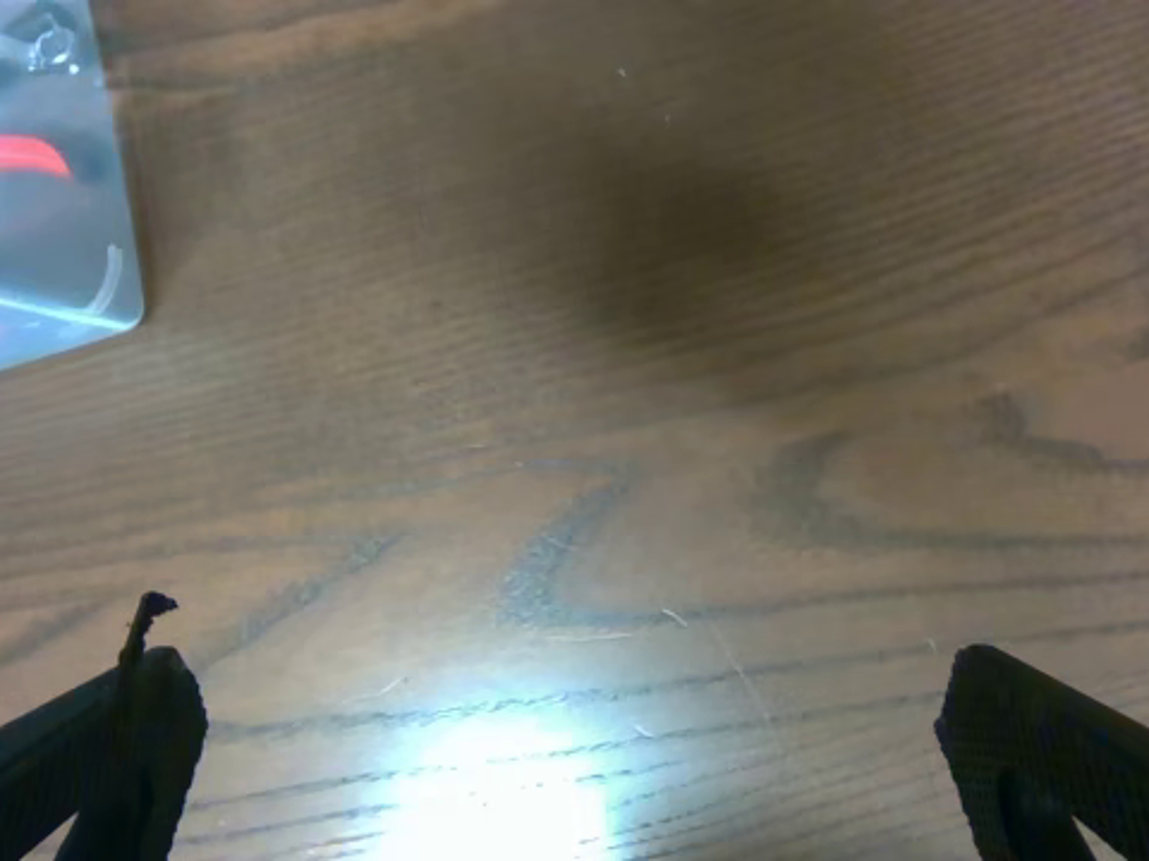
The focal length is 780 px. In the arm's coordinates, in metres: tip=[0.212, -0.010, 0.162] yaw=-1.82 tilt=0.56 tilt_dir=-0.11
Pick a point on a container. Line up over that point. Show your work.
Container: at (15, 288)
Going straight down, the gripper lands at: (610, 590)
Offset right in the picture ≈ -0.173 m
Offset up in the picture ≈ 0.090 m
Picture right, in the arm's axes = (cos(yaw), sin(yaw)) = (cos(-1.82), sin(-1.82)) = (-0.247, -0.969)
Picture up, in the arm's axes = (-sin(yaw), cos(yaw)) = (0.969, -0.247)
Move = offset right × picture right + offset up × picture up = -0.173 × (-0.247, -0.969) + 0.090 × (0.969, -0.247) = (0.130, 0.145) m
Target = tip + move = (0.212, -0.010) + (0.130, 0.145) = (0.342, 0.135) m
Distance to move = √(0.130² + 0.145²) = 0.195 m
Lined up to begin with (within 0.02 m)? 0.195 ≥ 0.02, so no
